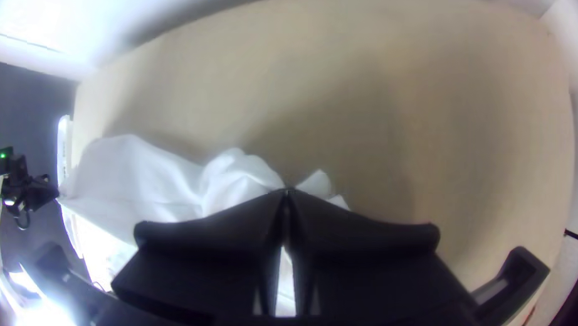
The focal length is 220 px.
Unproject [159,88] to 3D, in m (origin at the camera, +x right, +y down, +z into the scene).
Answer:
(-0.190, -0.103, 0.260)

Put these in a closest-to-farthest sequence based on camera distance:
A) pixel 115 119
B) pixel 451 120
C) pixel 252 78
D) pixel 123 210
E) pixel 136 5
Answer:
pixel 451 120 → pixel 252 78 → pixel 123 210 → pixel 115 119 → pixel 136 5

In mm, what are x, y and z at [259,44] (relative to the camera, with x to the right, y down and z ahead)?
(-33, -128, 208)

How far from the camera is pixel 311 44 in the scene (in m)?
0.190

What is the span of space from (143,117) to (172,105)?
0.072 m

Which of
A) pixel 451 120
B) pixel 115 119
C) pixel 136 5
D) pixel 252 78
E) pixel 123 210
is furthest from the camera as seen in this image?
pixel 136 5

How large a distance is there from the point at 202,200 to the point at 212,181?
25 mm

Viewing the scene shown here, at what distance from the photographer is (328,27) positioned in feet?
0.602

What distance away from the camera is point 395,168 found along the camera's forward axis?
0.171 metres

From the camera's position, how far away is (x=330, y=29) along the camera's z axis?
183 millimetres

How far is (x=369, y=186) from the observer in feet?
0.587

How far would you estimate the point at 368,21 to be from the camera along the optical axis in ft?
0.560

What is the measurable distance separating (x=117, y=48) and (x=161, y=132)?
0.731 meters

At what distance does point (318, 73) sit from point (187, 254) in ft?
0.616

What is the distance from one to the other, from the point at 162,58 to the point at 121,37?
1.829 feet

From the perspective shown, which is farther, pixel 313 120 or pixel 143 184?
pixel 143 184

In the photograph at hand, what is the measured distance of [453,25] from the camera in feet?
0.458

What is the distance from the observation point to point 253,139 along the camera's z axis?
21.2cm

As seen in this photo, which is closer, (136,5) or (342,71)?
(342,71)

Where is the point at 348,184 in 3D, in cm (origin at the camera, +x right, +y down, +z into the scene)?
(5.2, 1.9, 18.5)

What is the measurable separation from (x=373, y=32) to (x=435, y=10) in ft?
0.278

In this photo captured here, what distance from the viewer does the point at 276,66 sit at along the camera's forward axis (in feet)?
0.664

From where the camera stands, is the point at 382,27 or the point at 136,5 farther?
the point at 136,5
